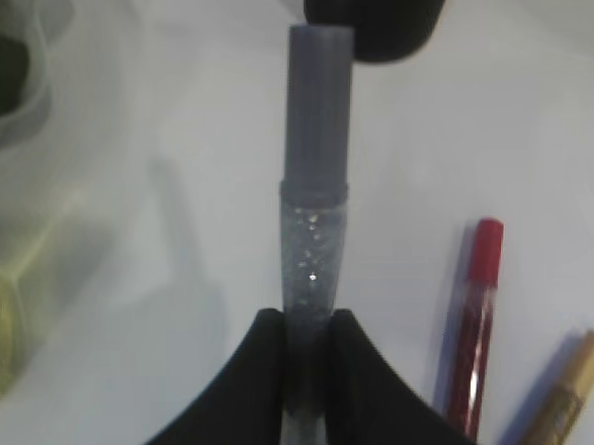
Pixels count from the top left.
<question>Please report the distance between the lens and pixel (70, 200). A rough figure will do.</question>
<answer>0.24 metres.</answer>
<question>Please report the distance between the lens and pixel (380, 274). A rough figure will do.</question>
<answer>0.23 metres.</answer>
<question>Please report the distance between the lens and pixel (326, 168). A rough figure will do.</question>
<answer>0.10 metres.</answer>
<question>Please report the distance between the lens and pixel (495, 119). A rough figure will do.</question>
<answer>0.26 metres.</answer>
<question>Please report the distance between the lens and pixel (154, 362). A rough figure will do.</question>
<answer>0.21 metres.</answer>
